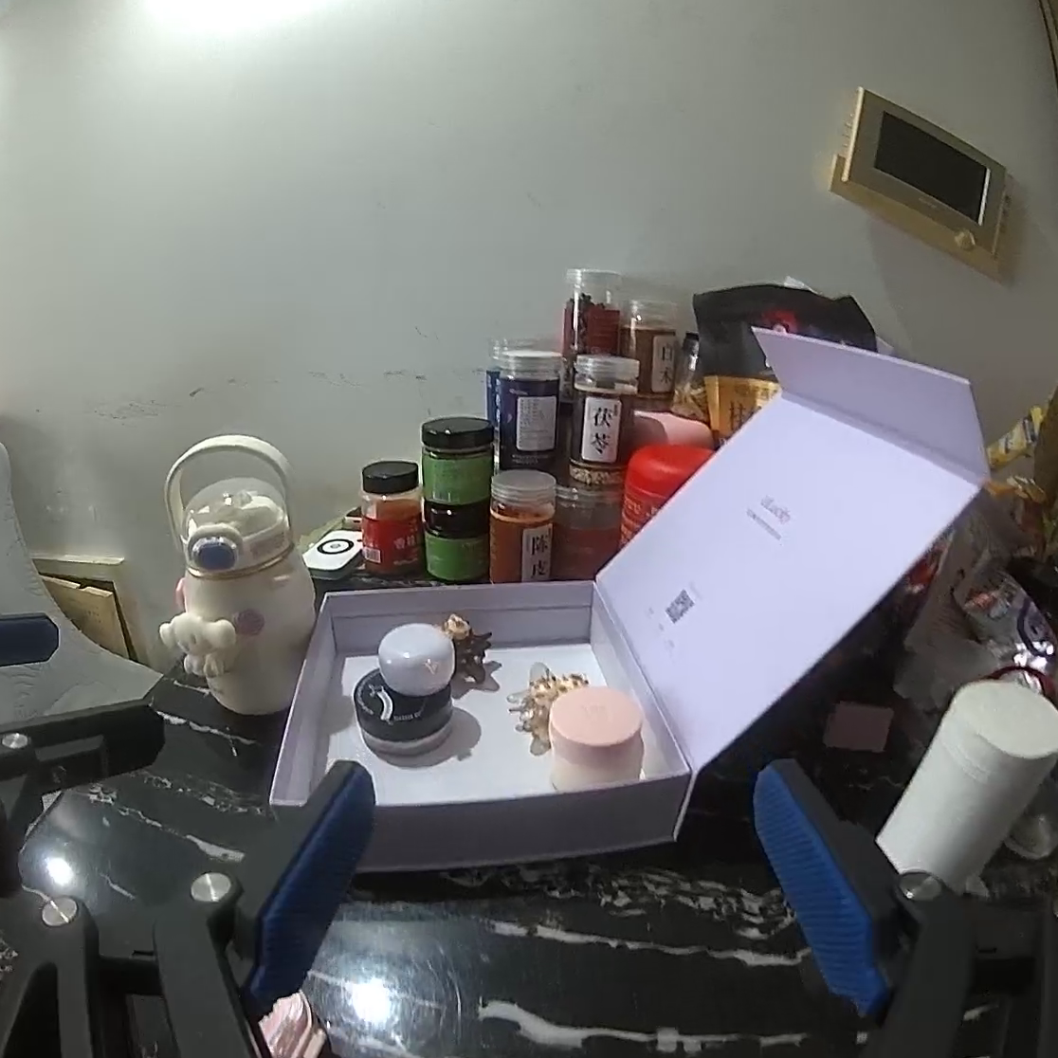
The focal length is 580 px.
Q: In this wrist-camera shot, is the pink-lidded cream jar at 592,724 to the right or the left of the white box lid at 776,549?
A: left
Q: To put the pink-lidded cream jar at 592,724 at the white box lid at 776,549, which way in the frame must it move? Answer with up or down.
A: up
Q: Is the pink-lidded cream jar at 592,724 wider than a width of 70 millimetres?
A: no
